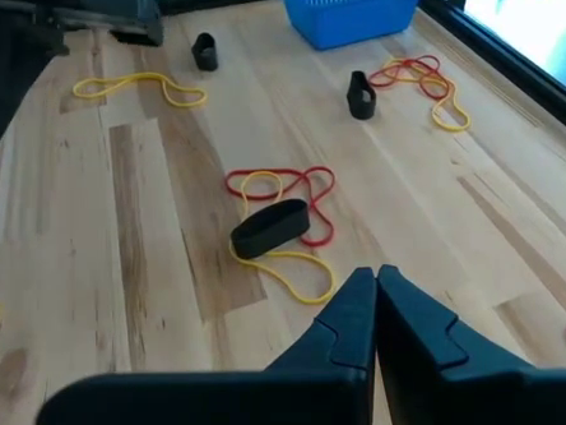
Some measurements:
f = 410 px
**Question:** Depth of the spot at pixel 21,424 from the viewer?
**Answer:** 24.3 cm

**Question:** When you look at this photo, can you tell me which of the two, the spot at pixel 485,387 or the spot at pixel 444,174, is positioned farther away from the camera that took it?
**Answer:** the spot at pixel 444,174

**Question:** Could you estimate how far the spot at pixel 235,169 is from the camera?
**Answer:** 36.2 cm

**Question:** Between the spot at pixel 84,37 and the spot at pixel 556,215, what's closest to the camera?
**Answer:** the spot at pixel 556,215

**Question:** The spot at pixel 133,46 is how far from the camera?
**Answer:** 51.5 cm

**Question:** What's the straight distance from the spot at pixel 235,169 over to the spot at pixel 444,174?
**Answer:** 17.8 cm

